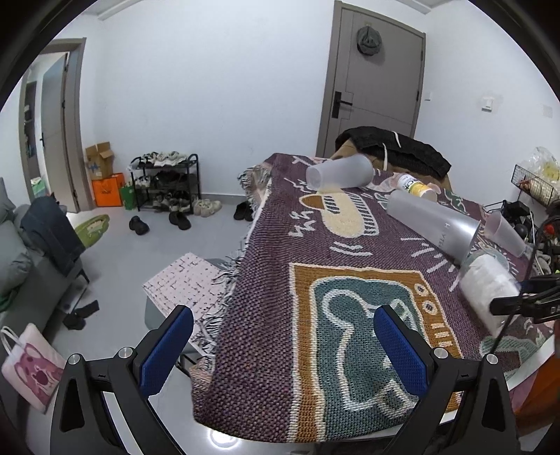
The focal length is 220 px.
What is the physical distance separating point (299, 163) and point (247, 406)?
0.54m

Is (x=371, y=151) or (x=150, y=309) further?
(x=371, y=151)

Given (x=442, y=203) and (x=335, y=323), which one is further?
(x=442, y=203)

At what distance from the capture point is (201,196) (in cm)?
191.8

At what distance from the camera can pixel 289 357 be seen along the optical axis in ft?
0.48

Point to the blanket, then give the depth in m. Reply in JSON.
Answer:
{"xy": [315, 298], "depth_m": 0.206}

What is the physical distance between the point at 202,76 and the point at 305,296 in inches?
75.07

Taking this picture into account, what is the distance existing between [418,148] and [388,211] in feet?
1.90

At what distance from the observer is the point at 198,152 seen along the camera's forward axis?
5.515ft

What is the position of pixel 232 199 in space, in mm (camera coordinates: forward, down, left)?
(1952, -411, 466)

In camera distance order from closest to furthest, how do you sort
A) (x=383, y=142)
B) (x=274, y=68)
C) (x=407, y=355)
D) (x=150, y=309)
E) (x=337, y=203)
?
(x=407, y=355)
(x=337, y=203)
(x=150, y=309)
(x=383, y=142)
(x=274, y=68)

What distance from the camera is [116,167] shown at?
1.69 metres

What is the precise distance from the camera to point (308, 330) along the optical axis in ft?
0.56

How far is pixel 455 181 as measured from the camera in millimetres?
1069

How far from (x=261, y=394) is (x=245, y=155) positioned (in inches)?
72.31

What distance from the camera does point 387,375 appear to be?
136 millimetres

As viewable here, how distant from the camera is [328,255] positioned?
26.6 cm

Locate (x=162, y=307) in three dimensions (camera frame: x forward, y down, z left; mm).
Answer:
(509, 177, 330)
